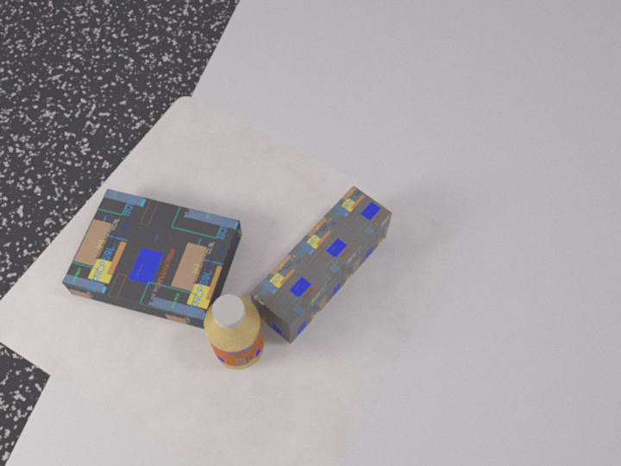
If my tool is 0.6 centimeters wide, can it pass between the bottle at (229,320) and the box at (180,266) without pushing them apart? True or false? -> True
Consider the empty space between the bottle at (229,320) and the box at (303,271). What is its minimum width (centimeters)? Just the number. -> 1.0
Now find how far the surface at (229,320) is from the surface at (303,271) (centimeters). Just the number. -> 11.2
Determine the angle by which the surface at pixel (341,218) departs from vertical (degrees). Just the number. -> 90
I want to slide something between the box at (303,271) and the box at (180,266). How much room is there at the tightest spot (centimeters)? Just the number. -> 4.3
